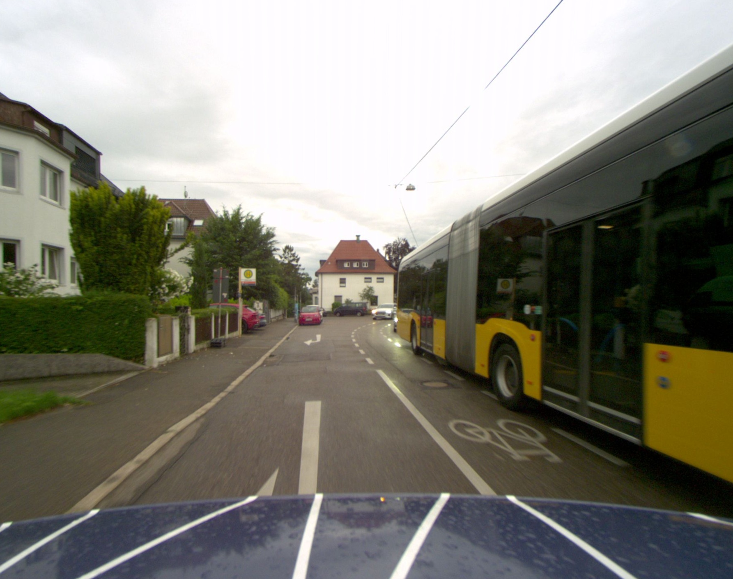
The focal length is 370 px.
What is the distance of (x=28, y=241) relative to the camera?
11.7 meters

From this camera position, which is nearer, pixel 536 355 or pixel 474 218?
pixel 536 355

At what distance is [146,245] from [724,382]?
10328mm

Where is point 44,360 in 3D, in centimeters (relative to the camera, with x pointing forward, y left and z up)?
(803, 776, -168)

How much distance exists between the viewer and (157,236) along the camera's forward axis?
922 cm

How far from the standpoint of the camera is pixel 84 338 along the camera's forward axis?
8.19 meters

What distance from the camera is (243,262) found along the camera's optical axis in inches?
1077

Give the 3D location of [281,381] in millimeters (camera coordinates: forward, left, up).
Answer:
(8184, 1952, -2088)

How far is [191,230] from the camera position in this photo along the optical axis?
1295 inches

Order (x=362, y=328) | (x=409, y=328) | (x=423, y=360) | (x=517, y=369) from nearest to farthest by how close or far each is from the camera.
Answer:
(x=517, y=369)
(x=423, y=360)
(x=409, y=328)
(x=362, y=328)

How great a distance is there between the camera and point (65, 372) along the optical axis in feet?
26.0

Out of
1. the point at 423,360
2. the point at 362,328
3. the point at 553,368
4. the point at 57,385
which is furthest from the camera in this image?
the point at 362,328

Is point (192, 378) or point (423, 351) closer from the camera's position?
point (192, 378)

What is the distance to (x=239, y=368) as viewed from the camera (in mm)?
9893

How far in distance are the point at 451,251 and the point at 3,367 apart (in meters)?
10.6

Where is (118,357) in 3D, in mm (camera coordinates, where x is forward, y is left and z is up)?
(8375, 6069, -1653)

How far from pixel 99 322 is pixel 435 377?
8.03 meters

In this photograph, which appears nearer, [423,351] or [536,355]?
[536,355]

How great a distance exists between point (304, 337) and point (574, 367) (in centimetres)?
1589

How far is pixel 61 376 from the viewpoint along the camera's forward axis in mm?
7928

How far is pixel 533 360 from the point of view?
4.88 meters

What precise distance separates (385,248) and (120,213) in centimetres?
5868

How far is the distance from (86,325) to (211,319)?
5557mm
